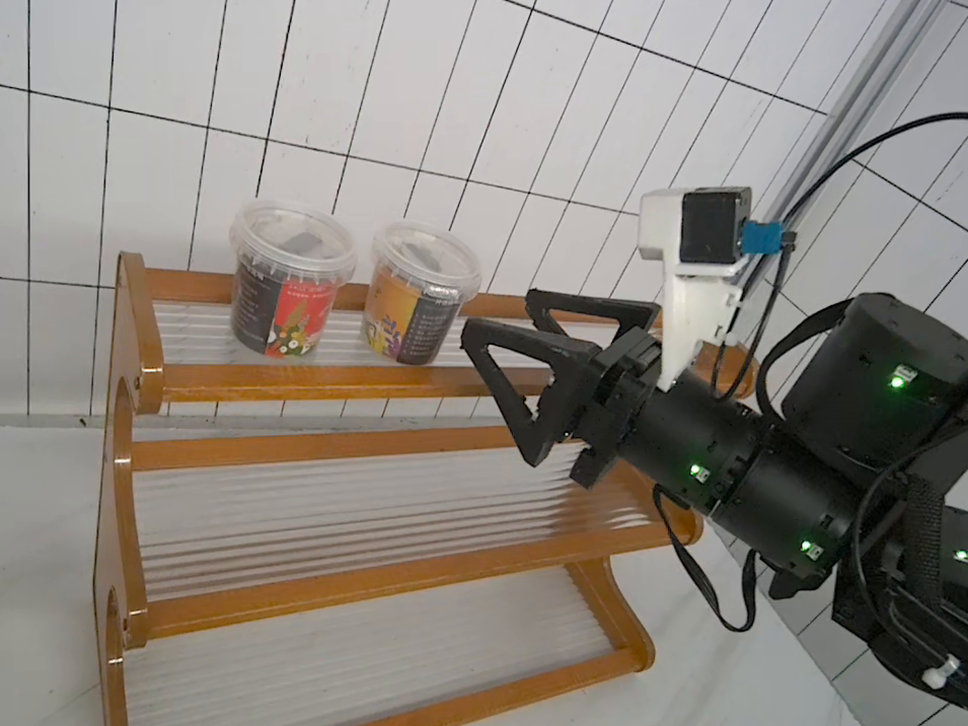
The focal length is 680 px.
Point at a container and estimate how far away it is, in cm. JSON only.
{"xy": [294, 246], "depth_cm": 36.2}
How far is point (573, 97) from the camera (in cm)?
69.1
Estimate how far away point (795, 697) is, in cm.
73.6
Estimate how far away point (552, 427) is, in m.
0.318
